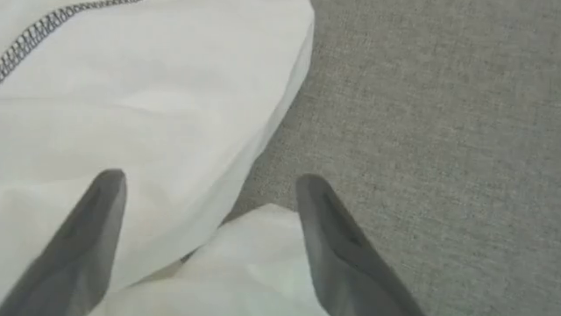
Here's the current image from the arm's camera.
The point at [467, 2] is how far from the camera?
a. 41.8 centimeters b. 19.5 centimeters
b
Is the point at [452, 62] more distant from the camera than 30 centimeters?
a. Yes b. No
b
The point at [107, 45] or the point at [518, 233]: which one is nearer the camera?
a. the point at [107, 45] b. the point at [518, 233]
a
